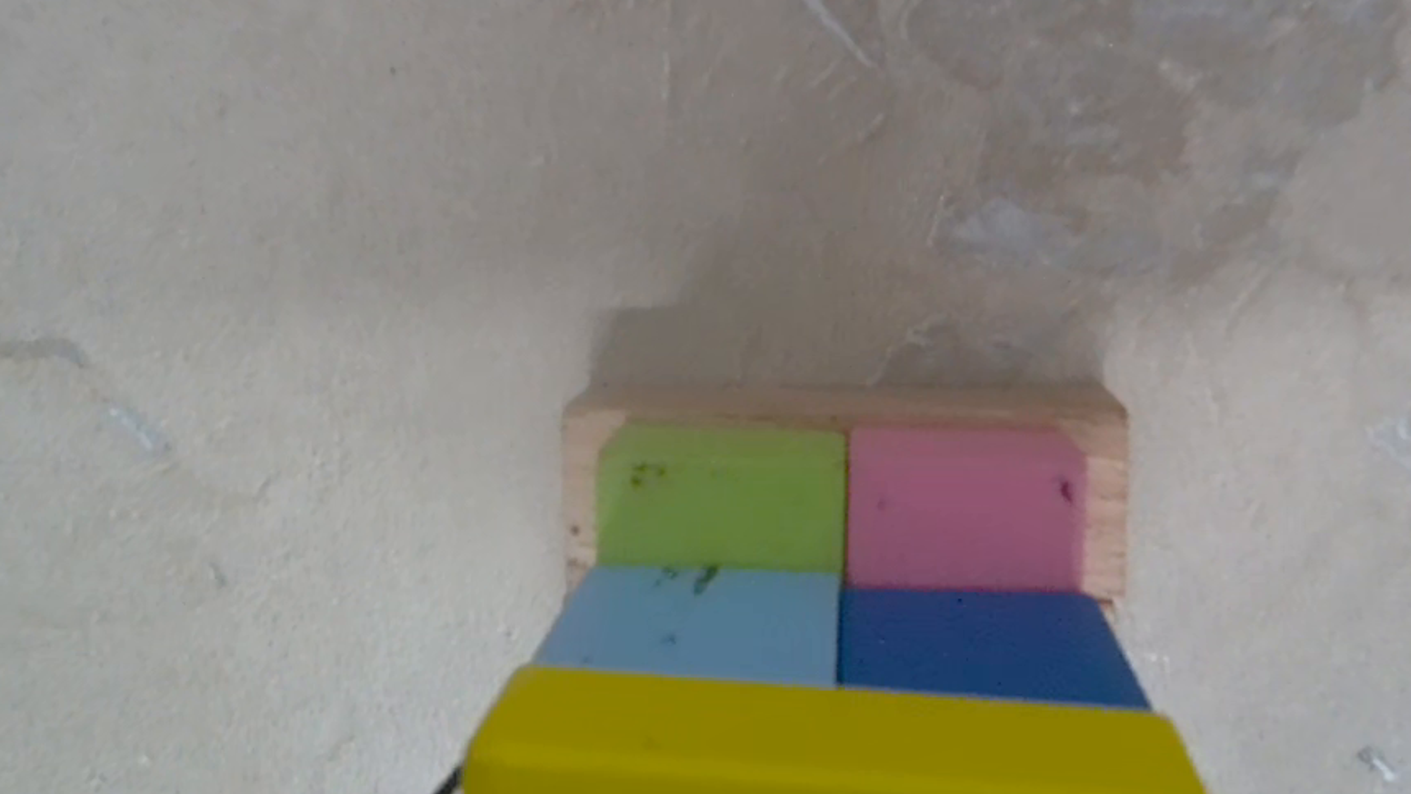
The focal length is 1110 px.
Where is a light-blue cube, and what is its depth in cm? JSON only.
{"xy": [711, 622], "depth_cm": 11.8}
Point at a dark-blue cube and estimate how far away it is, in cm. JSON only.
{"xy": [917, 642], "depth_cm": 11.7}
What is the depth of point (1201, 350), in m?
0.159
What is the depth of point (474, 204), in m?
0.158
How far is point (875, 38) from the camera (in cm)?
15.5
